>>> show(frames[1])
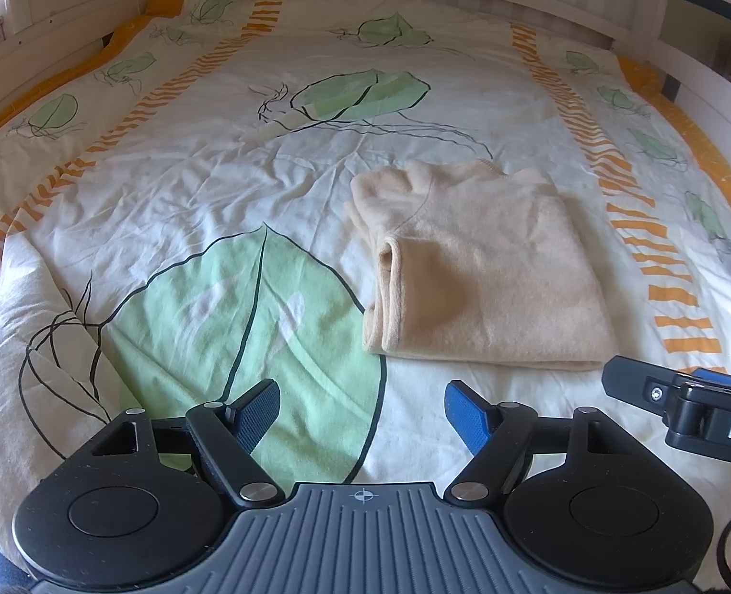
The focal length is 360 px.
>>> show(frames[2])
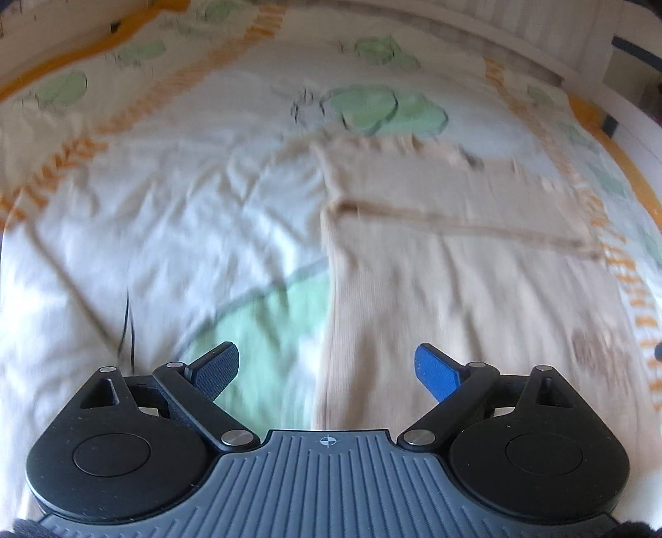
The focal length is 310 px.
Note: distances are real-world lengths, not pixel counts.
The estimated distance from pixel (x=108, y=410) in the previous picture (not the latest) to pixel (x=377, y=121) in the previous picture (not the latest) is 46.2 cm.
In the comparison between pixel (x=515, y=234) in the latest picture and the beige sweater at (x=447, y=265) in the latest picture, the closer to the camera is the beige sweater at (x=447, y=265) in the latest picture.
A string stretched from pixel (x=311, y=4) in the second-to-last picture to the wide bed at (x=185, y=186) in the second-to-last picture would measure 91.6 cm.
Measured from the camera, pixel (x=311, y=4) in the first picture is 82.3 cm away.
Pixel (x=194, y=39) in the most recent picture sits 61.7 cm from the camera.
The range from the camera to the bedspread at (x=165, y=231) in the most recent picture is 24.0 cm.
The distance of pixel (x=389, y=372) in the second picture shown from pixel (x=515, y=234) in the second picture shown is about 22.5 cm.
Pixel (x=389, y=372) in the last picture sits 18.4 cm from the camera.
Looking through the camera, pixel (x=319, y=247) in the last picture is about 24.8 cm away.
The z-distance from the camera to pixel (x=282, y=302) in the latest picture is 21.2 cm.
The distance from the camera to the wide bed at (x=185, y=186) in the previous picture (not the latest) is 35.7 cm.
